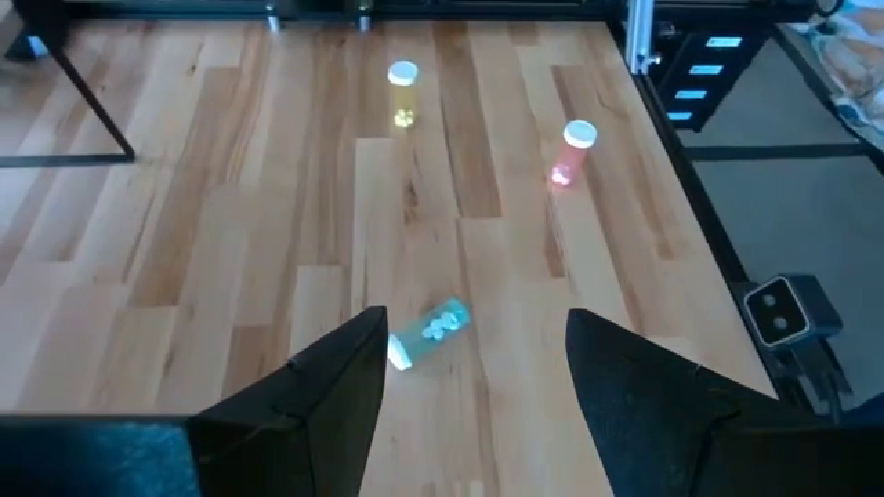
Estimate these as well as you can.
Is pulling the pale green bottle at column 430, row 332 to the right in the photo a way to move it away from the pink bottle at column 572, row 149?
No

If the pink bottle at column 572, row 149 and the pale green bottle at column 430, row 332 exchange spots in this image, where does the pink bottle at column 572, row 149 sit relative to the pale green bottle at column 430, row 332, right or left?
Left

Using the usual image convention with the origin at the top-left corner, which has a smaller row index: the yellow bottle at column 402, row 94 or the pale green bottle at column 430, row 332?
The yellow bottle

